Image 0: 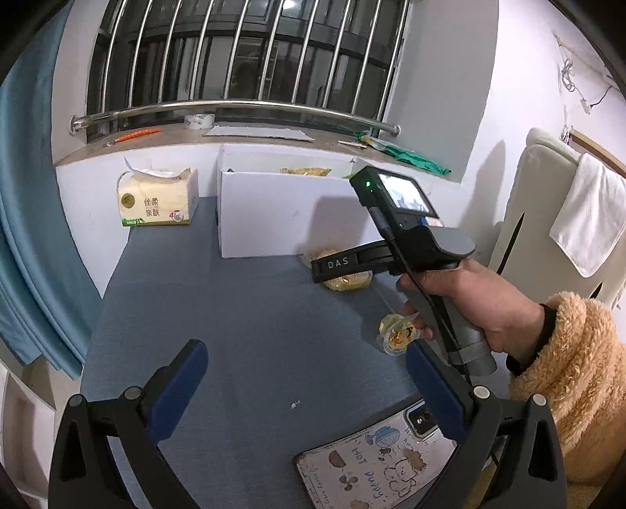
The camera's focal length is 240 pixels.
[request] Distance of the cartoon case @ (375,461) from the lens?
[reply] 137 millimeters.
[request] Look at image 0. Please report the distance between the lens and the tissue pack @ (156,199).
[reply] 316 millimeters.
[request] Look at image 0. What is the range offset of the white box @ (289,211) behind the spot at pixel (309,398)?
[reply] 113 millimeters.
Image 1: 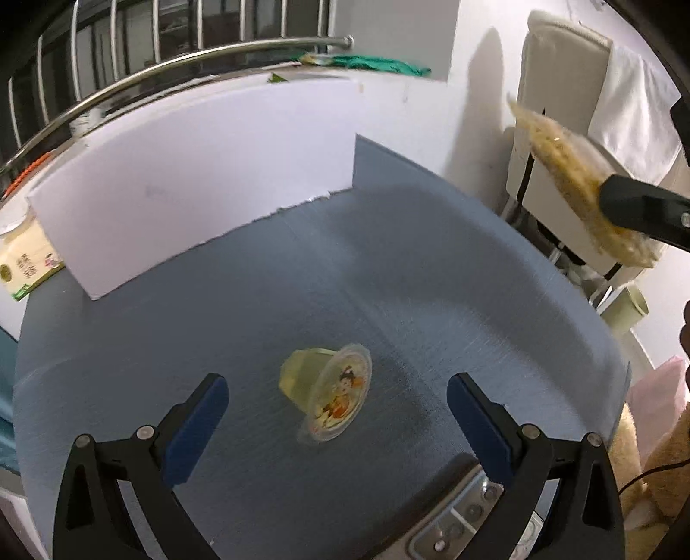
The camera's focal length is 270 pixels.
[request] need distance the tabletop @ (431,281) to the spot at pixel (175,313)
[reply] 188 millimeters.
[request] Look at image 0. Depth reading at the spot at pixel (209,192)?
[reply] 457 millimeters.
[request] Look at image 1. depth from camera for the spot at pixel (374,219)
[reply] 233 millimeters.
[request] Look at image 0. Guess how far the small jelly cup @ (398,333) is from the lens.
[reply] 232 millimeters.
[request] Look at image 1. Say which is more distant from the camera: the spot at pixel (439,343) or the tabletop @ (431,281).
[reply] The tabletop @ (431,281).
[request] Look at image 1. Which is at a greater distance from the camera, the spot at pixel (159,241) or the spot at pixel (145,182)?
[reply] The spot at pixel (159,241).
